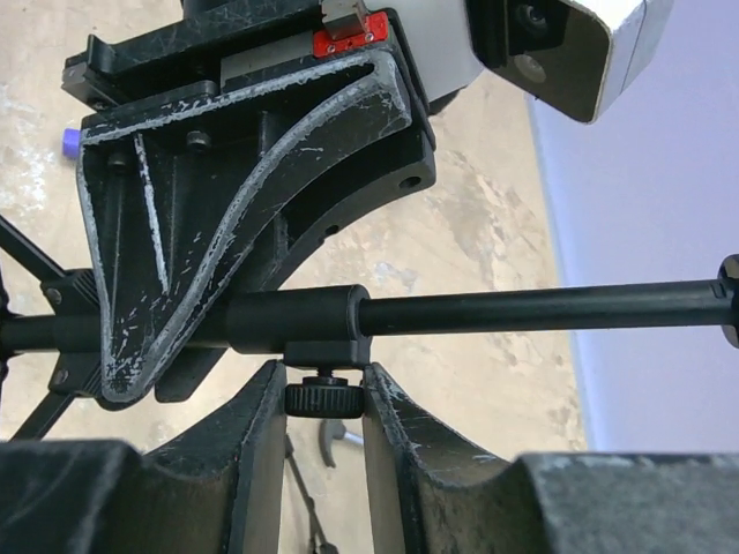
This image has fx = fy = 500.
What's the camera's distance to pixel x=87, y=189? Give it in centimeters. approximately 14.5 cm
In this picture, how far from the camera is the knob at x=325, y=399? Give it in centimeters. approximately 12.7 cm
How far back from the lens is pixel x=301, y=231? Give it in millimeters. approximately 163 mm
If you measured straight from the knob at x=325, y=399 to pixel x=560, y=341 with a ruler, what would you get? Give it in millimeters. approximately 617 mm
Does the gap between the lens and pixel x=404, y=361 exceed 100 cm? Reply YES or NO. NO
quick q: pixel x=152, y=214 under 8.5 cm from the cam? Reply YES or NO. NO
